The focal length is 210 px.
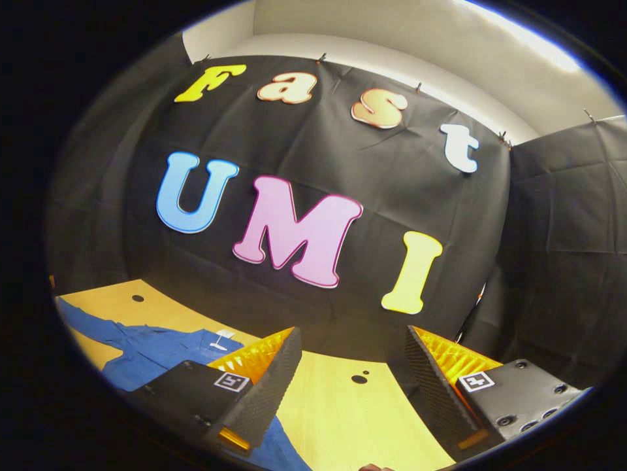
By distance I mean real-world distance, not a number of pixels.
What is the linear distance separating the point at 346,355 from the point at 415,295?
0.363 meters

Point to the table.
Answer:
(334, 418)

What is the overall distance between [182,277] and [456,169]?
1.170 meters

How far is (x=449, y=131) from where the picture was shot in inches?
26.68

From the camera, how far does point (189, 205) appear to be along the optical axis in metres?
0.636

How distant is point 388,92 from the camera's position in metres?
0.690

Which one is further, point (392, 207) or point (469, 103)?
point (469, 103)

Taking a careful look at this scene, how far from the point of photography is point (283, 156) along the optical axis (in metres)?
0.641

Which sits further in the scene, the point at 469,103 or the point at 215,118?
the point at 469,103

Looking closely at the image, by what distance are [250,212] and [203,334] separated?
476mm

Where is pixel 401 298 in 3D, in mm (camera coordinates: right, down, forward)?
(287, 238, 617)

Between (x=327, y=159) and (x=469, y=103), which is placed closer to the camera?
(x=327, y=159)

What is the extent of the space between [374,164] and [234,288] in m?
0.659

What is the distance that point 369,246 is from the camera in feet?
2.031

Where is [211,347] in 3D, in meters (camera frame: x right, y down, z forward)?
(-0.327, 0.371, 0.496)

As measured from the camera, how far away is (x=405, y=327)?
2.048ft

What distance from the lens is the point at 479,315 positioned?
0.603 m

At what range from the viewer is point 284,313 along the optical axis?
64.2 cm
